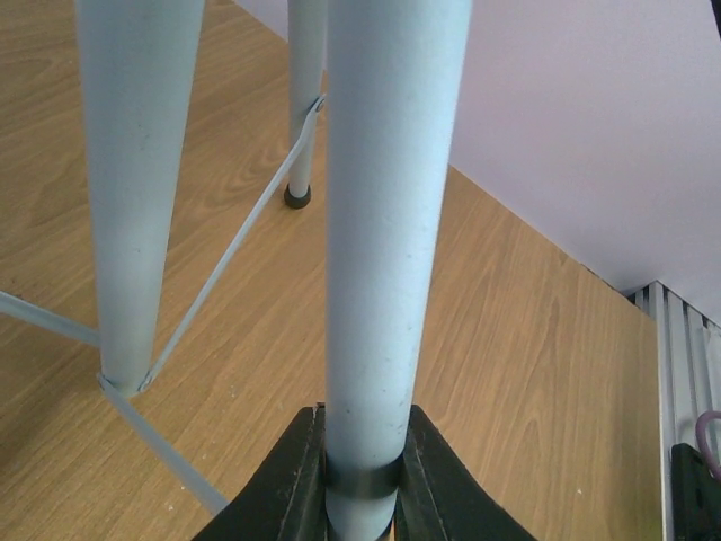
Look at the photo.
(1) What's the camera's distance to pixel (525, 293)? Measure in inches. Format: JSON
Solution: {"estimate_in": 15.9}
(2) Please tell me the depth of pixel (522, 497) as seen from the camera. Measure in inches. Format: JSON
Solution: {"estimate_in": 11.3}
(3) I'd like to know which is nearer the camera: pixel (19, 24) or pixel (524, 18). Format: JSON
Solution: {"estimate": "pixel (19, 24)"}
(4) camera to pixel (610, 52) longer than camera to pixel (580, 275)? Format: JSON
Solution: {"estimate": false}
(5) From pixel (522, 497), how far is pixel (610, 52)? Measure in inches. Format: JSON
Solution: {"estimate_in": 14.9}
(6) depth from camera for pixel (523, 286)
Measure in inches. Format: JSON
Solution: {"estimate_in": 16.1}
